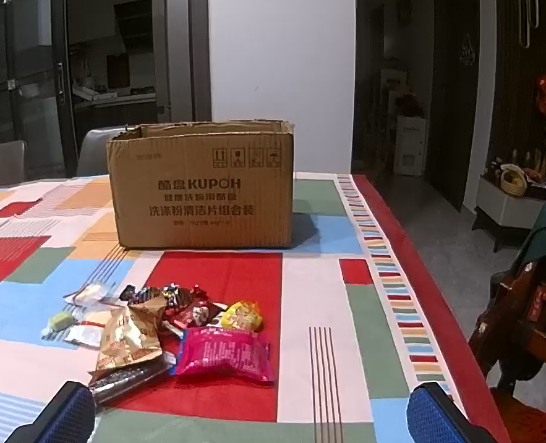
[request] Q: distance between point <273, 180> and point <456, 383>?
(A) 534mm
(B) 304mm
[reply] B
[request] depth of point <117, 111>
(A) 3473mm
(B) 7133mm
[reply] A
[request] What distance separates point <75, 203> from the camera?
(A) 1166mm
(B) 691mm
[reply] B
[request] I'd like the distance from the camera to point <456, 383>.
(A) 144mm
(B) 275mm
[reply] B
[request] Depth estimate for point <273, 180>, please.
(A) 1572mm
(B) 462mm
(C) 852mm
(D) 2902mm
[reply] B
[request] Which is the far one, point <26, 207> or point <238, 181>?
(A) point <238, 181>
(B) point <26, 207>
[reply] B
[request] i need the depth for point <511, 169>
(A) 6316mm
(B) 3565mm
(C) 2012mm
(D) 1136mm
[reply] C
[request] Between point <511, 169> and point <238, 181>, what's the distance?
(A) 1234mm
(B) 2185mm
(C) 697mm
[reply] B
